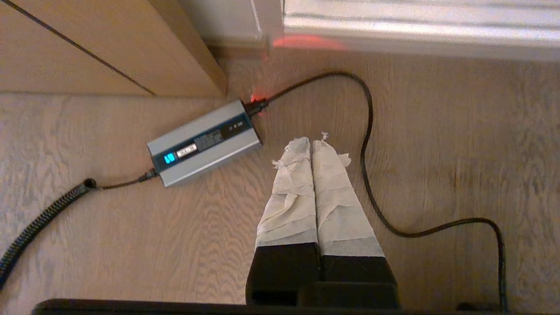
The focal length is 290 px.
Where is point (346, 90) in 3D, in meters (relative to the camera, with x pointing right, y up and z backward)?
(0.145, 0.153, -0.618)

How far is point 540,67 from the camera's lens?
0.603m

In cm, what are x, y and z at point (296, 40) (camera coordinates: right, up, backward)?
(3.5, 25.8, -60.9)

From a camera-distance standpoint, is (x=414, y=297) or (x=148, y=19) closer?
(x=148, y=19)

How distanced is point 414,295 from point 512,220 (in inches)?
10.02

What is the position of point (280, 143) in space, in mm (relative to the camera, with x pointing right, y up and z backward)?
(0, 38, -617)

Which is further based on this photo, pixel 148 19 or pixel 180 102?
pixel 180 102

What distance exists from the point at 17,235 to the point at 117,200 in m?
0.248

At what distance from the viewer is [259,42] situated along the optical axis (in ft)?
1.939

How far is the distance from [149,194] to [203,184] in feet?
0.400

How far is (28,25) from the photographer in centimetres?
35.5

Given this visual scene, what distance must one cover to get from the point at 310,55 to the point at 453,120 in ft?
1.103

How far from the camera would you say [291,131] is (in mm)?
617

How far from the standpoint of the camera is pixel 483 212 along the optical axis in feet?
1.918

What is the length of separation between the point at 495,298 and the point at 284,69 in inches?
25.52

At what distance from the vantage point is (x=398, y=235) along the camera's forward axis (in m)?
0.587

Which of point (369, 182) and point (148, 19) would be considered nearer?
point (148, 19)

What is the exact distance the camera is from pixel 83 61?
453mm

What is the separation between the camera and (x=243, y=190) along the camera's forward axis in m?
0.612

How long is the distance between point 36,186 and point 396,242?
31.71 inches

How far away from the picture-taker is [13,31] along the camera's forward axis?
372 millimetres
